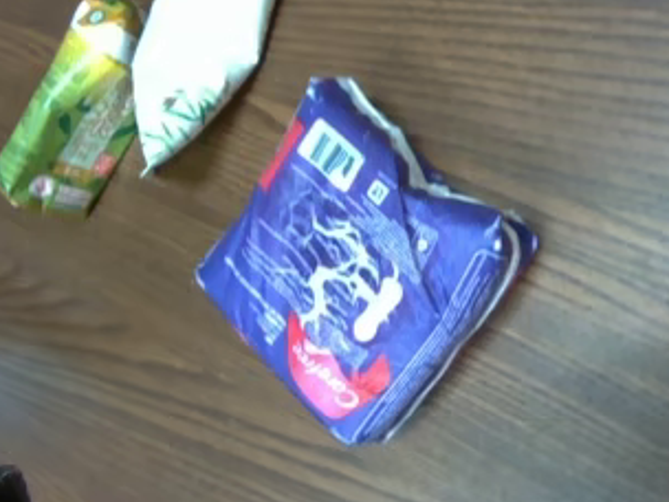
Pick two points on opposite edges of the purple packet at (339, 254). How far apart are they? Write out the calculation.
Real span ≈ 12.2 cm
Edge pixels: (258, 187), (457, 352)
Span in the image = √((457 - 258)² + (352 - 187)²) = 259 px
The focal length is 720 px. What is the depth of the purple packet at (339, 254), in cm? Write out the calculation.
Distance from the camera = focal length · real span / span in the image = 720 · 12.2 / 259 = 33.9 cm
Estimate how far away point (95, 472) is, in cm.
46.1
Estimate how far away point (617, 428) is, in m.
0.319
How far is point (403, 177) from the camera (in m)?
0.319
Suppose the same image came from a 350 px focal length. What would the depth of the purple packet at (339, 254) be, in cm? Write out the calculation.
Distance from the camera = focal length · real span / span in the image = 350 · 12.2 / 259 = 16.5 cm
